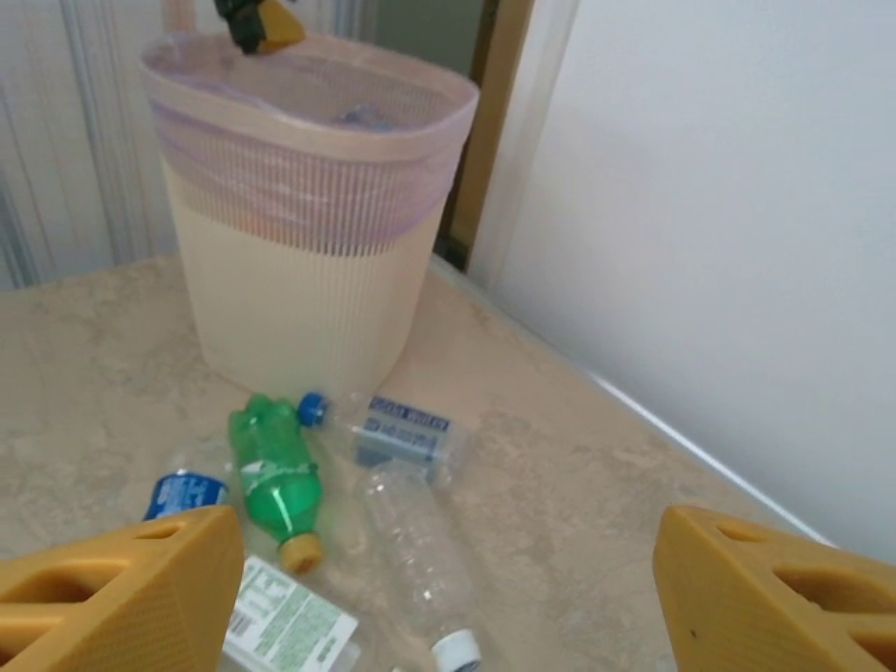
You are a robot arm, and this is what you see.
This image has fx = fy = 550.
Suppose someone pokes the blue cap at 312,406 so it slides left in the picture; does it go away from the centre or toward the centre of the frame?
=> away from the centre
To move the blue cap at 312,406 to the centre of the picture, should it be slid left or right?
=> right
